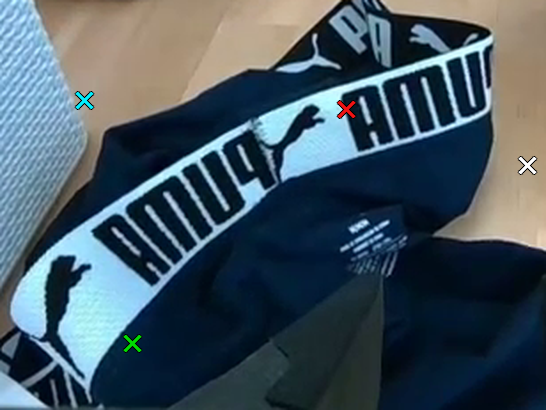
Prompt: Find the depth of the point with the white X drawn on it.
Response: ~25.0 cm

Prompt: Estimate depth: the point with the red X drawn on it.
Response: ~21.7 cm

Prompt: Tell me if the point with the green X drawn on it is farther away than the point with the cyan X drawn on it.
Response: no

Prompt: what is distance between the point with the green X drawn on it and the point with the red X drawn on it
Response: ~11.0 cm

